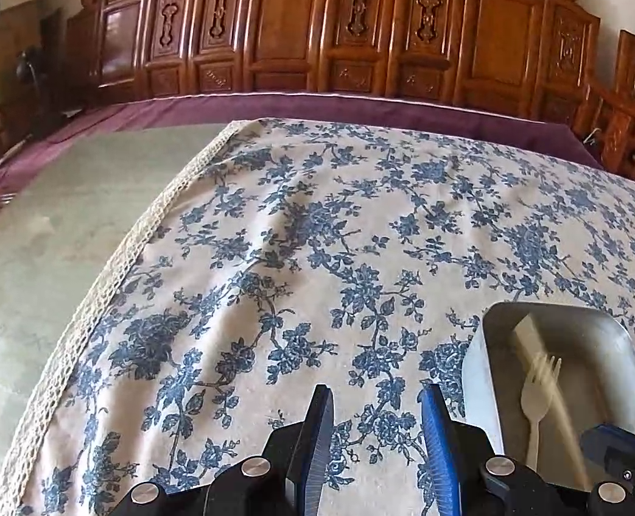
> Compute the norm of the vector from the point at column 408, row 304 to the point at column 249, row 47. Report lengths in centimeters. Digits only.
119.5
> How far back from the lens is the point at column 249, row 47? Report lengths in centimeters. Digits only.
114.5
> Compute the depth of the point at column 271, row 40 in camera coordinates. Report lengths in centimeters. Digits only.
112.3
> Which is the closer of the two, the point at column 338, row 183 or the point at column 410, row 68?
point at column 338, row 183
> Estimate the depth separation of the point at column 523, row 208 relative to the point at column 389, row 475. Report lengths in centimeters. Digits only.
22.4
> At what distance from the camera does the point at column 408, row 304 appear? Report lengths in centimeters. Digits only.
29.4
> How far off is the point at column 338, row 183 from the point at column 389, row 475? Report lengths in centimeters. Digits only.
33.4
